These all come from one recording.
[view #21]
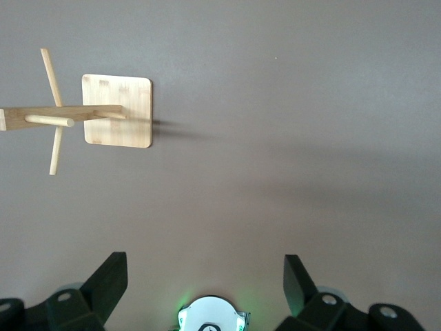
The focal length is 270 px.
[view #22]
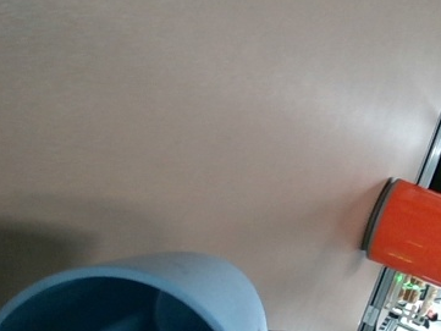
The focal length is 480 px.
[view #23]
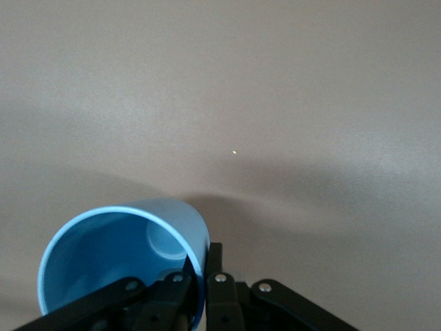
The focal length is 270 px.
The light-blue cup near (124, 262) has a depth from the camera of 19.1 cm.
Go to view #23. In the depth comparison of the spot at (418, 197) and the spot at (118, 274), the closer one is the spot at (118, 274).
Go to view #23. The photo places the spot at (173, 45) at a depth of 23.7 cm.
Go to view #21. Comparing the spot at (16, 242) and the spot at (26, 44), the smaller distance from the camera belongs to the spot at (26, 44).
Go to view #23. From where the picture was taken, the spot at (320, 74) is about 23.8 cm away.
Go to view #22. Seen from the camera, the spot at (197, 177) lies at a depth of 29.2 cm.
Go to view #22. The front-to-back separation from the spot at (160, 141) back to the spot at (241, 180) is 9.5 cm.
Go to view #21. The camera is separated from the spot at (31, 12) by 58.6 cm.
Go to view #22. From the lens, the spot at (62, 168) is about 20.1 cm away.
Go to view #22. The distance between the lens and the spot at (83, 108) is 20.1 cm.
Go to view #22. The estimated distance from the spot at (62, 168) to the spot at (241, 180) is 16.4 cm.
